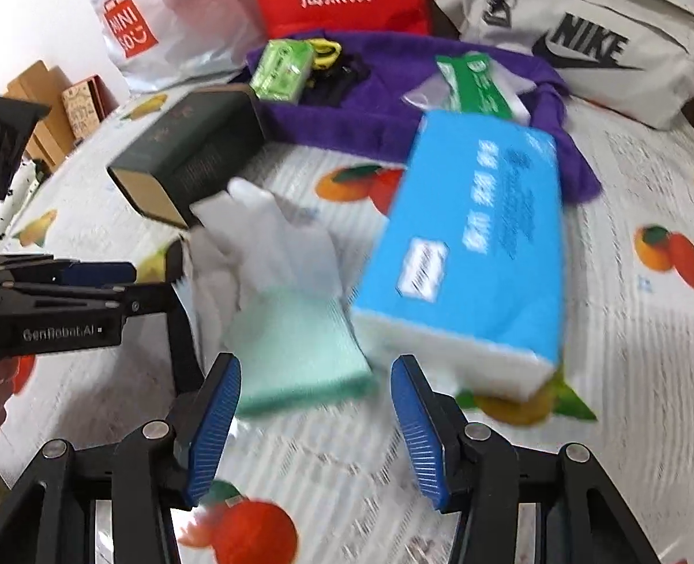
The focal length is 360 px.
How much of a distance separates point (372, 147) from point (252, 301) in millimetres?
156

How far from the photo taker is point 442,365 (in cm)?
15.2

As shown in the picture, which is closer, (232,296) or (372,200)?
(232,296)

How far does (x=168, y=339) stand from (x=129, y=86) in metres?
0.524

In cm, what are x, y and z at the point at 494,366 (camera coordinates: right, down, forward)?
(6.1, 3.4, 13.4)

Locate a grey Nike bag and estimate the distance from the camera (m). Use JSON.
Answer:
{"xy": [573, 29], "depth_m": 0.248}

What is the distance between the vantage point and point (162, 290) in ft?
0.619

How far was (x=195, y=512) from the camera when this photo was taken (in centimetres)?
14.3

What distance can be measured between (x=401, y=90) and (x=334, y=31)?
6.30 inches

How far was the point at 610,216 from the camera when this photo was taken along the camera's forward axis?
0.214 meters

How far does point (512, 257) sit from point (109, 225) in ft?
1.081

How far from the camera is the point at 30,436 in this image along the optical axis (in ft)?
0.543

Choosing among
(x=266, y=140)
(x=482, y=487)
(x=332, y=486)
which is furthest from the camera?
(x=266, y=140)

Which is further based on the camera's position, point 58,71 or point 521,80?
point 58,71

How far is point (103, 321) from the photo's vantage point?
126mm

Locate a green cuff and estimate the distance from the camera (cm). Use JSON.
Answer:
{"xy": [296, 352], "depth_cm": 17.8}

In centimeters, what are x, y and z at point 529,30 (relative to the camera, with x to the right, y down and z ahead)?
(20.7, -26.8, 27.7)

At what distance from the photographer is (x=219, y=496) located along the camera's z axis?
0.149 metres

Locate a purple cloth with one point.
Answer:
[366, 104]

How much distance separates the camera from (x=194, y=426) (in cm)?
7.6

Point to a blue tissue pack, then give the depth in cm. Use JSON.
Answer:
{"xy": [475, 237], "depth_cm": 14.6}
